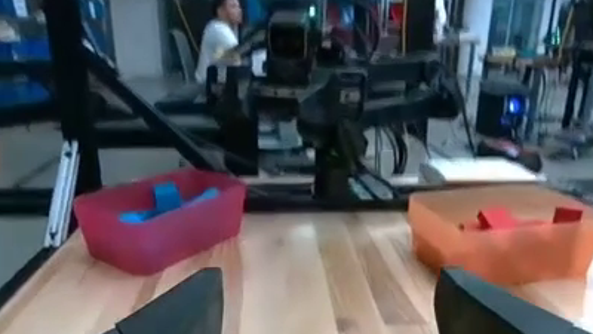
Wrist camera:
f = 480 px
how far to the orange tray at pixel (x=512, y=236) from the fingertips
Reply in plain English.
0.436 m, roughly.
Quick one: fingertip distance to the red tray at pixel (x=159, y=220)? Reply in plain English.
Looks like 0.427 m.
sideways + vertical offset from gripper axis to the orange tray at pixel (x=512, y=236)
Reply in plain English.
Shift 0.222 m right and 0.143 m down.
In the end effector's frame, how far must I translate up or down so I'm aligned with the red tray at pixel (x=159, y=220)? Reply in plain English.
Move 0.138 m down.
